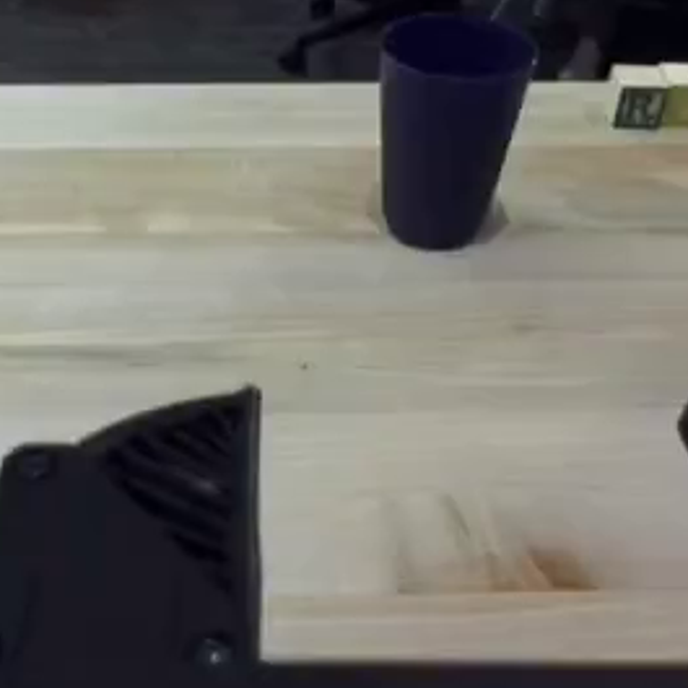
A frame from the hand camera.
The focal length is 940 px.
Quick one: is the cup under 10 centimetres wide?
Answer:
Yes.
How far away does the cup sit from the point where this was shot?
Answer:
44.3 centimetres.
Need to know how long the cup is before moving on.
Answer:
11.7 centimetres.
